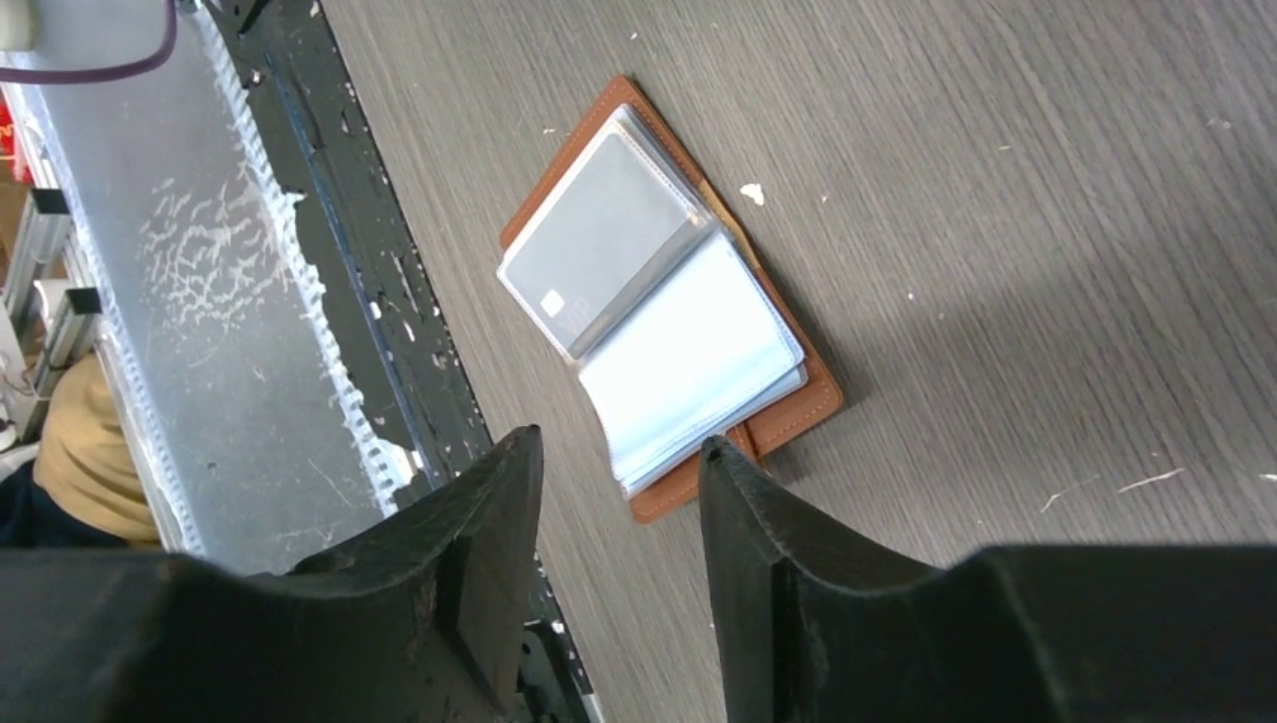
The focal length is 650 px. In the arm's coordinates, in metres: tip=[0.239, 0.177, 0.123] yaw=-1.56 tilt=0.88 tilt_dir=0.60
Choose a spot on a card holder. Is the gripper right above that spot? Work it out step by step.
Card holder: at (809, 405)
Spot straight below the gripper: (769, 383)
Gap right in the image ≈ 0.012 m
Gap up in the image ≈ -0.008 m
Image right, in the arm's axes = (cos(yaw), sin(yaw)) = (cos(-1.56), sin(-1.56)) = (0.011, -1.000)
Image up, in the arm's axes = (-sin(yaw), cos(yaw)) = (1.000, 0.011)
Move = gap right × image right + gap up × image up = 0.012 × (0.011, -1.000) + (-0.008) × (1.000, 0.011) = (-0.008, -0.012) m
Goal = tip + move = (0.239, 0.177) + (-0.008, -0.012) = (0.231, 0.165) m
Distance to move = √((-0.008)² + (-0.012)²) = 0.014 m
Lined up (within 0.02 m)? 0.014 < 0.02, so yes
